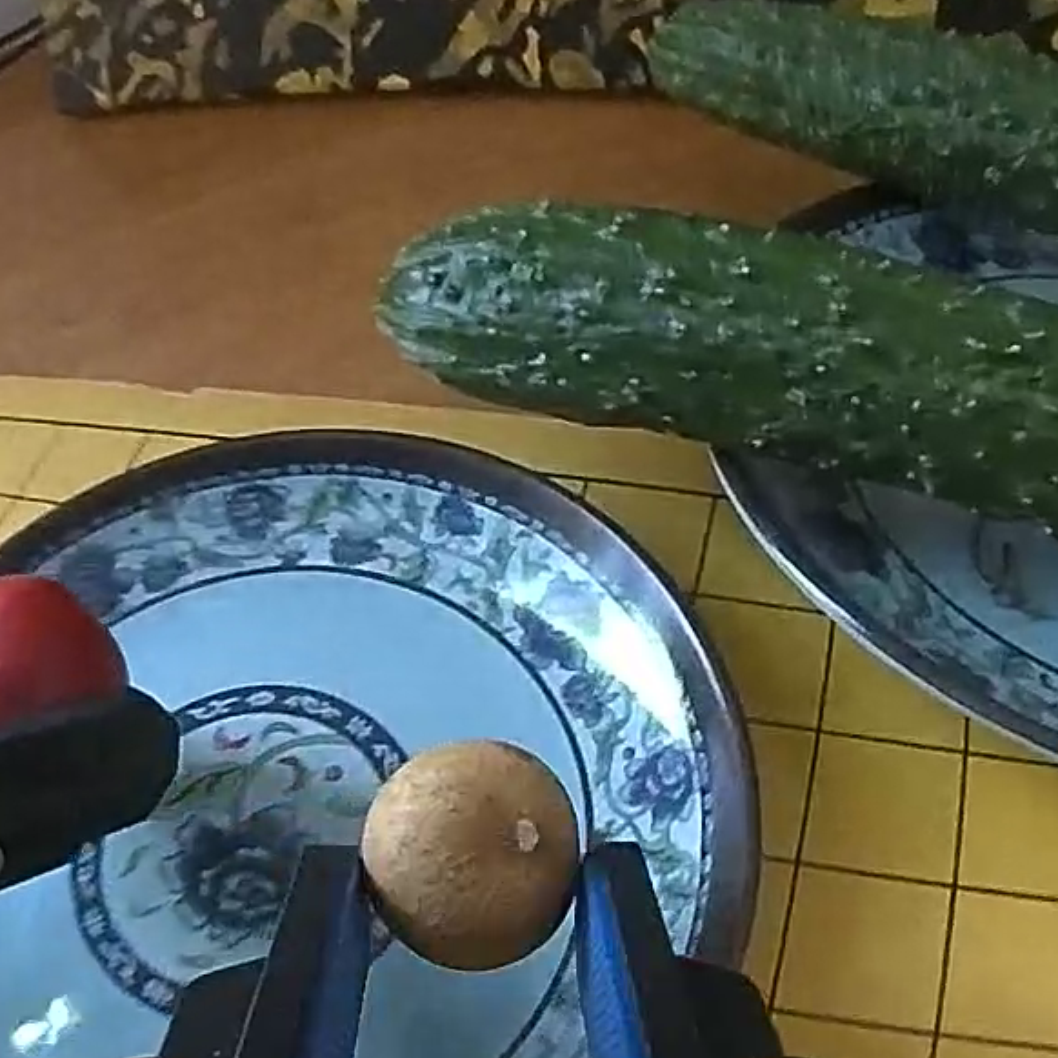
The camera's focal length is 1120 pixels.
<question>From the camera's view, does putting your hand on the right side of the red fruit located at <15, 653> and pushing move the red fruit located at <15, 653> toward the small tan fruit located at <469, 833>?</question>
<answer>no</answer>
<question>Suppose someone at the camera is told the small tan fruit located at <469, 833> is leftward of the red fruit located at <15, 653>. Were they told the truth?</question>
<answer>no</answer>
